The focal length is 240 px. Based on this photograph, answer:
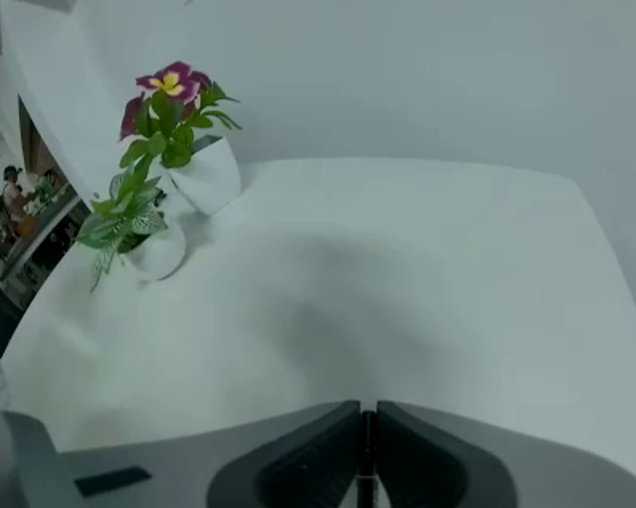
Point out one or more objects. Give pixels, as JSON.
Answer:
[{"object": "thin black pen", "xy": [366, 507]}]

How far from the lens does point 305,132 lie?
0.339 m

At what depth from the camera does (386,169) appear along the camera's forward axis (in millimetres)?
269

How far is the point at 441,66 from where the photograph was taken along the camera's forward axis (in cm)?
22.5

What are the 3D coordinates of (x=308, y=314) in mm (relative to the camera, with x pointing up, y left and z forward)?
(-40, 7, 158)

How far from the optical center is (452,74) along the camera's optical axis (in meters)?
0.225

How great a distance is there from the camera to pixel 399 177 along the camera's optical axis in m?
0.250

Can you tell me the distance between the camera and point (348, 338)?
139 millimetres

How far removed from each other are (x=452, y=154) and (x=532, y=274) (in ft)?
0.666

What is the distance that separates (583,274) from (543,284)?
0.153 ft

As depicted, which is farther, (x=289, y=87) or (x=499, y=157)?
(x=289, y=87)

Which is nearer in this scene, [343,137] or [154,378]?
[154,378]

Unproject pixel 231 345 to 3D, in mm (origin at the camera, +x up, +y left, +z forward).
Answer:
(-60, 60, 158)

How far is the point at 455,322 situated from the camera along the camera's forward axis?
0.127 meters

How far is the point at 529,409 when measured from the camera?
0.082 meters

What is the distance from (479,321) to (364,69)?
0.305m

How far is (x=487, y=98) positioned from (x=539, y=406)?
1.043 ft

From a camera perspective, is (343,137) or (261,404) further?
(343,137)
